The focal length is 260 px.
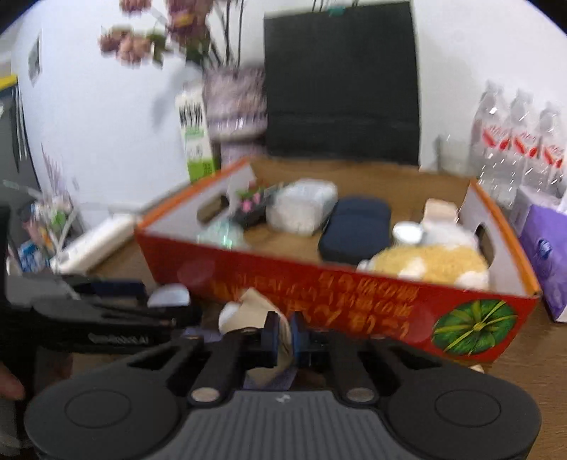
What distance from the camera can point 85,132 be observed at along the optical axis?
82.3 centimetres

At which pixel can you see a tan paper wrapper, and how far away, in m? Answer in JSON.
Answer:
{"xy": [253, 308], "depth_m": 0.170}

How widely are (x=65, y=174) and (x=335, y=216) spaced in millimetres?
1685

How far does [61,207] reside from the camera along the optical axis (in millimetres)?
1127

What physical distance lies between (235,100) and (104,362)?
425 millimetres

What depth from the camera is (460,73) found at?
292 millimetres

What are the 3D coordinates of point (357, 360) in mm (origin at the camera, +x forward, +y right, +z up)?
(74, 22, -32)

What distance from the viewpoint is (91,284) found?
0.19 meters

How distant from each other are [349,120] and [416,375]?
373 mm

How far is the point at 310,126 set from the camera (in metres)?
0.38

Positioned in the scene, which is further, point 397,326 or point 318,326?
point 318,326

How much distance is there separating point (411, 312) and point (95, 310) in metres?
0.18

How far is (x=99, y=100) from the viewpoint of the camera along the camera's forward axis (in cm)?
68.4

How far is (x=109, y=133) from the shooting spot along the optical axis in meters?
0.76

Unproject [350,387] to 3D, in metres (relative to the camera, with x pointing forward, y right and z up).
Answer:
(0.059, 0.016, -0.033)

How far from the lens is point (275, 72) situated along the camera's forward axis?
0.35 meters

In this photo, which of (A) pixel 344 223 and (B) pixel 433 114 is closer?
(A) pixel 344 223
